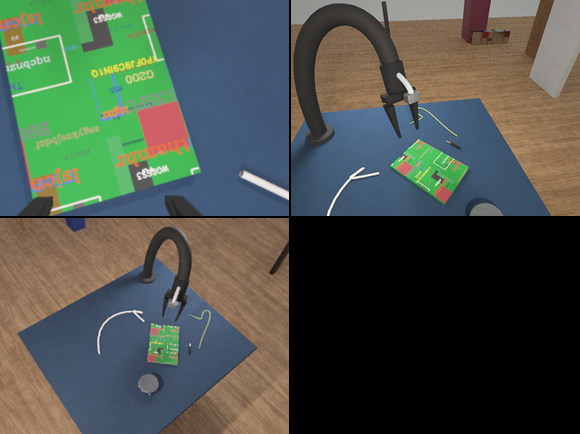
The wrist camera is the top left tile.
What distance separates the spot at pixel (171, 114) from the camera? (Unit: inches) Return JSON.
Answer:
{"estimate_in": 8.7}
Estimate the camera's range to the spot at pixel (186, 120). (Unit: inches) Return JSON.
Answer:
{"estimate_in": 9.2}
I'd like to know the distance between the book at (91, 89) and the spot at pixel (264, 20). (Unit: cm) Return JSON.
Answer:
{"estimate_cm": 18.3}
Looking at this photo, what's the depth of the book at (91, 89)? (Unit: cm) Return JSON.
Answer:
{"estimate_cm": 21.1}
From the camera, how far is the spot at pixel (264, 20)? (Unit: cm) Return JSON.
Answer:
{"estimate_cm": 26.2}
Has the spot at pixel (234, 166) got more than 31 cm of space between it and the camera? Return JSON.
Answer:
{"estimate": false}
